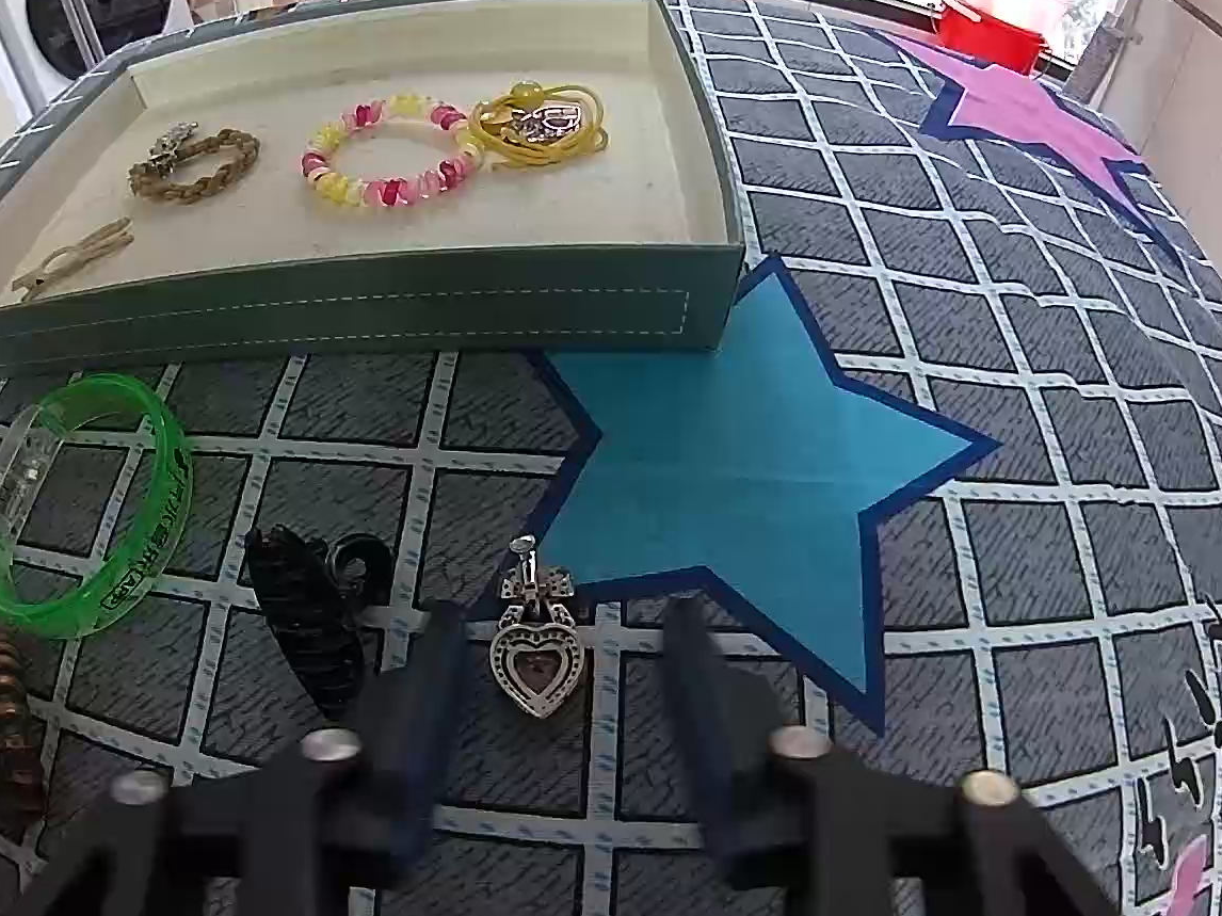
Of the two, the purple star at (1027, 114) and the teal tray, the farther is the purple star.
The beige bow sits 19.2 cm from the camera.
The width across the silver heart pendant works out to 1.5 cm.
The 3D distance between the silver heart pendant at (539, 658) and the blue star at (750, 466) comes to 6.6 cm.
